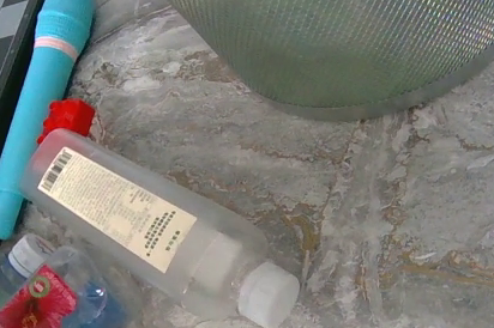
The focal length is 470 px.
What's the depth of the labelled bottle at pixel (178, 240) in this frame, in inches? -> Looks like 9.4 in.
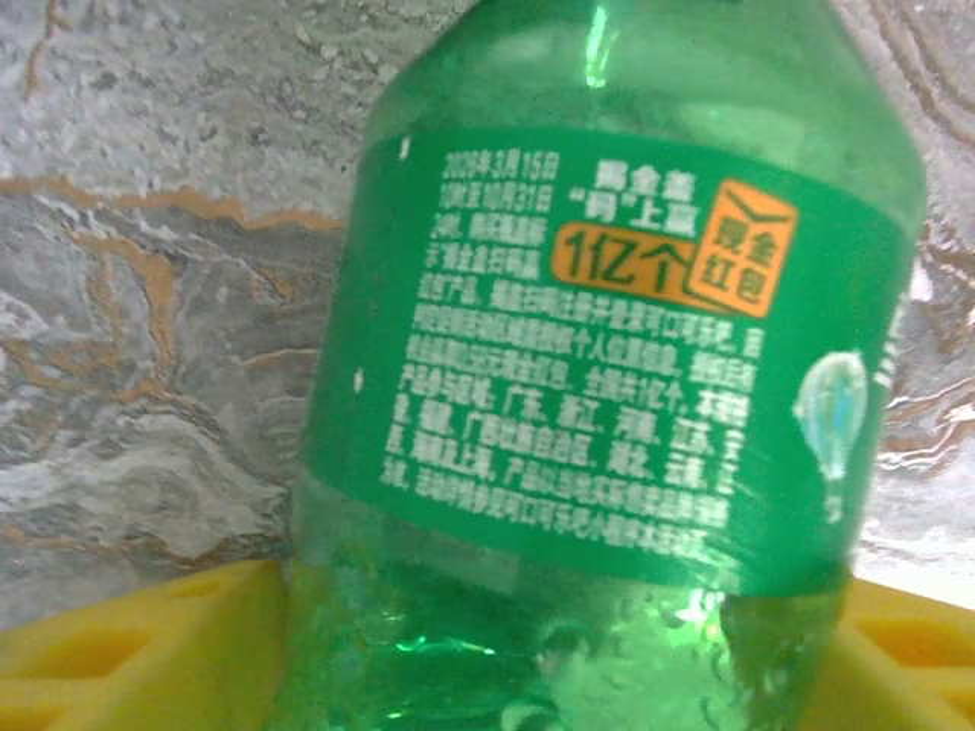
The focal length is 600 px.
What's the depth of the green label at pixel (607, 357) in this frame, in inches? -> Looks like 2.3 in.
